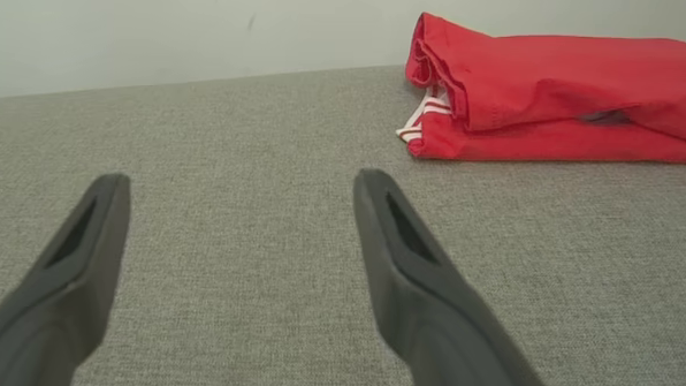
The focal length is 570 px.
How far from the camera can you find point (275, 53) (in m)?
0.604

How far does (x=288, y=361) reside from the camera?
221 millimetres

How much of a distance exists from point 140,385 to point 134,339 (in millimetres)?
22

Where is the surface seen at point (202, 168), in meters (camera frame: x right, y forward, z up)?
(-0.082, 0.322, 0.014)

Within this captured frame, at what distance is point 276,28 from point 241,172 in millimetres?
317

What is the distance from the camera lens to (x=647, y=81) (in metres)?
0.324

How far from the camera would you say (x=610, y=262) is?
0.856ft

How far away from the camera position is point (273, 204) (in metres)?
0.293

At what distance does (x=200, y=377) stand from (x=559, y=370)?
130 mm

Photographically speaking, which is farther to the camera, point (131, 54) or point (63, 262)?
point (131, 54)

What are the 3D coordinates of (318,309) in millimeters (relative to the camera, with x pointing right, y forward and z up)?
(-11, 239, -47)

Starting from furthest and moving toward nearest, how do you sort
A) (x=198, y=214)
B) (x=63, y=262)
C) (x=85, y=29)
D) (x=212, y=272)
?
(x=85, y=29) → (x=198, y=214) → (x=212, y=272) → (x=63, y=262)

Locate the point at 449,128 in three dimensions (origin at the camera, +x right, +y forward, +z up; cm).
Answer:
(5.8, 32.1, 3.6)

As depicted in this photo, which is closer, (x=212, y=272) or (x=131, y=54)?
(x=212, y=272)

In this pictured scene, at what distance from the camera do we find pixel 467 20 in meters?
0.590

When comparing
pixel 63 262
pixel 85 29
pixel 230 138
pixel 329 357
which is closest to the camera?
pixel 63 262

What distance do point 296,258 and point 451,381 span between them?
18.8 centimetres

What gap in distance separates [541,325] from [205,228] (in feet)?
0.501

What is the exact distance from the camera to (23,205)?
296 millimetres

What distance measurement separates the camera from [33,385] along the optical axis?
66mm

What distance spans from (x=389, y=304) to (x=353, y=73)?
375 millimetres

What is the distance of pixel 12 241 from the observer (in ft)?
0.893

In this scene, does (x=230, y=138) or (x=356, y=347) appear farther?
(x=230, y=138)
